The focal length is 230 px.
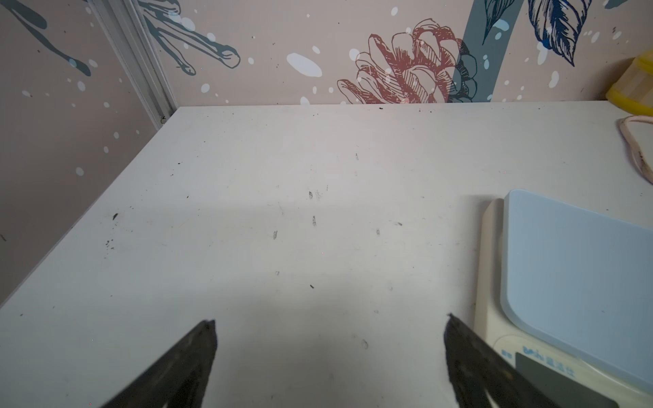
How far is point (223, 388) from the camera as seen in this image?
140 mm

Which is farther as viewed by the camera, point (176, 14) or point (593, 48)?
point (593, 48)

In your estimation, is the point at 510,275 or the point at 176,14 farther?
the point at 176,14

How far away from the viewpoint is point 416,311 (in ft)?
0.558

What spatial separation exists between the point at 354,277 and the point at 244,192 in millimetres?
150

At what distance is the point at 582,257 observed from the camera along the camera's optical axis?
0.163m

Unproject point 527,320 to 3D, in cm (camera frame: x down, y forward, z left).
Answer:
(6.7, 13.5, -11.9)

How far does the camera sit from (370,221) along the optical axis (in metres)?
0.229

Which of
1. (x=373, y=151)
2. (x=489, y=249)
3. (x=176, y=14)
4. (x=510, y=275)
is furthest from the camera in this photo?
(x=176, y=14)

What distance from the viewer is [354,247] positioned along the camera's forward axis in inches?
8.16

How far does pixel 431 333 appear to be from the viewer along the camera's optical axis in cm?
16.0

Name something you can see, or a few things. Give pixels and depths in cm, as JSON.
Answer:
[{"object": "pale blue platform", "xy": [571, 275], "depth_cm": 15.3}]

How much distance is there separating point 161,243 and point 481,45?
1.829 feet

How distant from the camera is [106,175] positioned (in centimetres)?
33.2

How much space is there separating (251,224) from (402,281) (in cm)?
14.6

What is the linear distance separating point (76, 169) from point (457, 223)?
1.500 ft

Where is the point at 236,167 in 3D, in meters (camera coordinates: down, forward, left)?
(-0.038, 0.288, 0.111)

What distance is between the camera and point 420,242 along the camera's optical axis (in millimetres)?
211
